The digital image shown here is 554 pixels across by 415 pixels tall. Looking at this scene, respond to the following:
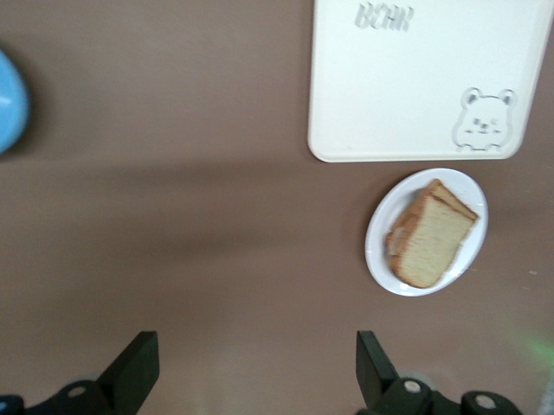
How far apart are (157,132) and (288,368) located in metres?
0.45

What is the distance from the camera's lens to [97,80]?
388 millimetres

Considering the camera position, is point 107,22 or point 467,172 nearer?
point 107,22

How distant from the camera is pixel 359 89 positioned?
471mm

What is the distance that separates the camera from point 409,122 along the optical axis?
50.5cm

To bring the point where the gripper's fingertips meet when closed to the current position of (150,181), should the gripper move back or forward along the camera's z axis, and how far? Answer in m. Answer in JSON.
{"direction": "forward", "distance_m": 0.272}

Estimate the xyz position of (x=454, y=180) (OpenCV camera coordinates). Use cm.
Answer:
(27.5, -4.9, 52.4)

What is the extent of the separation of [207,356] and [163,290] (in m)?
0.14

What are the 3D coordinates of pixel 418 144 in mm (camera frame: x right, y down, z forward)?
(216, -104, 521)

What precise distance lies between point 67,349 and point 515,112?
0.78 metres

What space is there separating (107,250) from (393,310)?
0.49 m

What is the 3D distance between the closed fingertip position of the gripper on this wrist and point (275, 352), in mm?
443

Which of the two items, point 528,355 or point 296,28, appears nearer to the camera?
point 296,28

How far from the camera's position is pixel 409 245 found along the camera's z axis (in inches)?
19.82

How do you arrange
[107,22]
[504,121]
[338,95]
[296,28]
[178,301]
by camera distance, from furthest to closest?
1. [504,121]
2. [178,301]
3. [338,95]
4. [296,28]
5. [107,22]

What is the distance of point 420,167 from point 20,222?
566 millimetres

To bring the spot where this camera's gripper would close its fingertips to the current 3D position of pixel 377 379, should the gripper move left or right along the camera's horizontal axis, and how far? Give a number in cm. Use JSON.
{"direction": "right", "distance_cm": 4.4}

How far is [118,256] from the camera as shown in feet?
1.49

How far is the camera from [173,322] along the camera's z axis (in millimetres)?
504

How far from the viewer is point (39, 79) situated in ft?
1.22

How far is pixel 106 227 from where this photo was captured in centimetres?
43.9

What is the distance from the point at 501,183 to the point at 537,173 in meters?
0.08

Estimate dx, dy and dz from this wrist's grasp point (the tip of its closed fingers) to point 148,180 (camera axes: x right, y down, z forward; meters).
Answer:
(-0.160, -0.103, 0.271)

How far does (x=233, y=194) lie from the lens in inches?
18.51

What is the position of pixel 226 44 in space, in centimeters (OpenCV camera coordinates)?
(-6.6, -20.6, 41.2)

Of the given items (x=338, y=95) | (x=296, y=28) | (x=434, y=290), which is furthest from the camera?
(x=434, y=290)

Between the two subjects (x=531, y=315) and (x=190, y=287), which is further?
(x=531, y=315)
